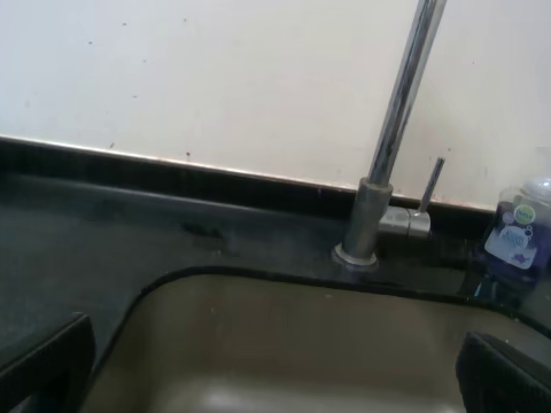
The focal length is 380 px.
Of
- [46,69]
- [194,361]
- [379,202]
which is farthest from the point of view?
[46,69]

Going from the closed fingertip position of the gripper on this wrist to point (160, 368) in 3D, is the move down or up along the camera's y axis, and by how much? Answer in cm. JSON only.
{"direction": "down", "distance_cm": 9.0}

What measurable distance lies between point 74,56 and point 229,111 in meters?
0.190

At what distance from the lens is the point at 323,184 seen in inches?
19.50

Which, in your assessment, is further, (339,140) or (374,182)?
(339,140)

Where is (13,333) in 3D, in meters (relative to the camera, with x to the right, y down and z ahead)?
(-0.196, 0.095, 0.279)

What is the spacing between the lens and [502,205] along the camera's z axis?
0.456 metres

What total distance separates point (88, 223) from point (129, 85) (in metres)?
0.171

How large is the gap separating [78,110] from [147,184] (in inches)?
4.78

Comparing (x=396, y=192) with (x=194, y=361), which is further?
(x=396, y=192)

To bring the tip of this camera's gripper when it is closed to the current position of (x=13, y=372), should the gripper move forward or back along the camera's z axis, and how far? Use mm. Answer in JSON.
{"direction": "back", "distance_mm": 28}

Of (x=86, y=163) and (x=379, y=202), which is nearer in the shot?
(x=379, y=202)

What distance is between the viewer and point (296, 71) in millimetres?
443

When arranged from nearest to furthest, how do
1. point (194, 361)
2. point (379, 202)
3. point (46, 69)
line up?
point (194, 361), point (379, 202), point (46, 69)

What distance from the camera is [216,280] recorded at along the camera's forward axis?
36.3 centimetres

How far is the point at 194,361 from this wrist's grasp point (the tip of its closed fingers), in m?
0.236

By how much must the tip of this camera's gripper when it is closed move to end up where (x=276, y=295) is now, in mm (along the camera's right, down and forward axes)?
(0, 50, 262)

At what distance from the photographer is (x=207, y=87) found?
1.483 feet

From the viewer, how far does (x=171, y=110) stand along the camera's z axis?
464mm

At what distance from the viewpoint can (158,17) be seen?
42.0cm

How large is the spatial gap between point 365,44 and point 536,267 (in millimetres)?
340

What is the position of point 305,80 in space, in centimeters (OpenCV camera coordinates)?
(3.6, -14.9, 44.7)

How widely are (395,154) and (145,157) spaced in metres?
0.304

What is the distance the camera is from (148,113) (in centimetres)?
46.6

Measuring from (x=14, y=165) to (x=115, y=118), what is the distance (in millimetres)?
143

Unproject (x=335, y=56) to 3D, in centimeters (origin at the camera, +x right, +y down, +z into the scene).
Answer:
(7.0, -17.3, 43.5)

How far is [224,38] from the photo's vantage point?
428 millimetres
